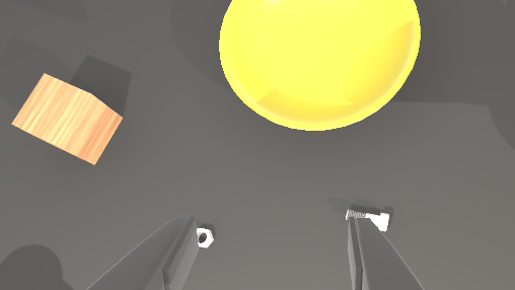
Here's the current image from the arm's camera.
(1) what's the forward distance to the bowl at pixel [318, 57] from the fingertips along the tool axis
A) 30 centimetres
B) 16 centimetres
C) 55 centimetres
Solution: B
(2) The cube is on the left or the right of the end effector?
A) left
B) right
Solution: A
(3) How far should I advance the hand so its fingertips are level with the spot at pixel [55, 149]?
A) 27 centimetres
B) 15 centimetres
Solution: B
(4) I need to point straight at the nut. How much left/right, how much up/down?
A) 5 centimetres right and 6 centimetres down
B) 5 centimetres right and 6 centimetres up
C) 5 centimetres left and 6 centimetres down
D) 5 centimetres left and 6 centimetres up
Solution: C
